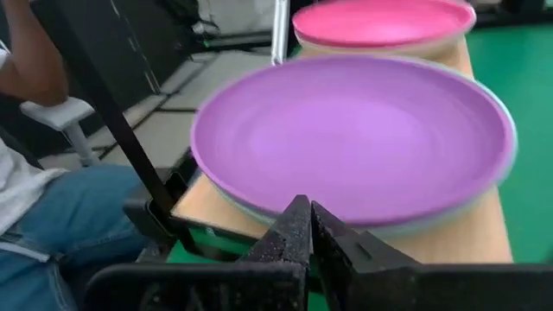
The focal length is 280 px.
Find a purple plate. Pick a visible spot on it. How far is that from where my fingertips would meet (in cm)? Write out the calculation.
Where the fingertips would meet: at (305, 205), depth: about 10.9 cm
Purple plate: at (369, 133), depth: about 20.0 cm
Forward = object depth - fingertip depth = 20.0 - 10.9 = 9.1 cm
Right of the fingertips: about 5.5 cm
Down from the fingertips: about -3.6 cm
Straight-line distance = sqrt(forward^2 + right^2 + down^2) = sqrt(9.1^2 + 5.5^2 + (-3.6)^2) = 11.2 cm
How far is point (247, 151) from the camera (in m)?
0.19
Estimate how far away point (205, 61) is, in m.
3.05
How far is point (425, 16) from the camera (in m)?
0.33
